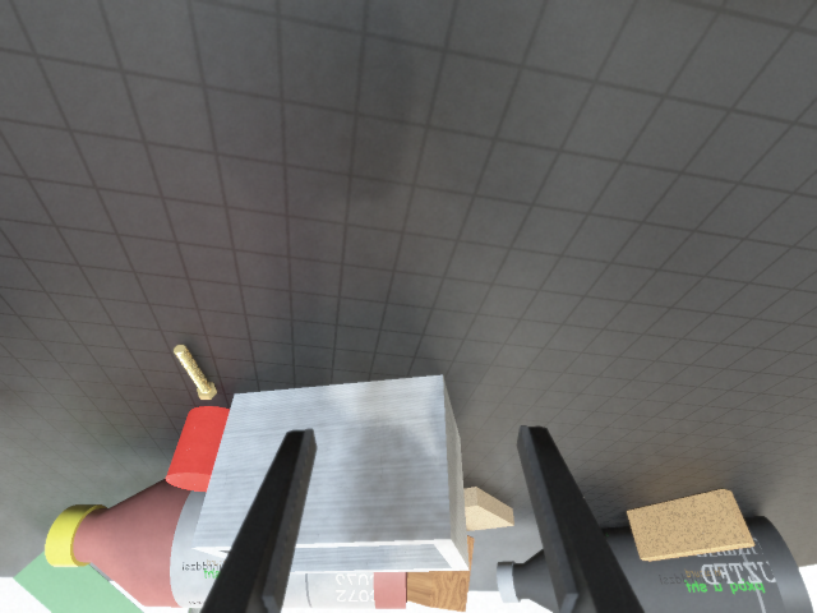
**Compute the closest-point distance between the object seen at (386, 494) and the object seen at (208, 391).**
8 millimetres.

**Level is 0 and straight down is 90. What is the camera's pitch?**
39 degrees.

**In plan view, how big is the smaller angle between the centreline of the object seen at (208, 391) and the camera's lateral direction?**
87 degrees.

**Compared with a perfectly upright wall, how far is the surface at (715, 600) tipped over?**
34 degrees.

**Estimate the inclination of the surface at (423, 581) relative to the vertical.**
0 degrees.

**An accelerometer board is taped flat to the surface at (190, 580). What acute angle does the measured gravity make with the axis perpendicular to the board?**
44 degrees.

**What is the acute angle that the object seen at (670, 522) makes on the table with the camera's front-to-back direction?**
34 degrees.

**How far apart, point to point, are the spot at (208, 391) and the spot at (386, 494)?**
79 millimetres.

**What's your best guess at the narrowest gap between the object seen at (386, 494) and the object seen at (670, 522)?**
185 millimetres.

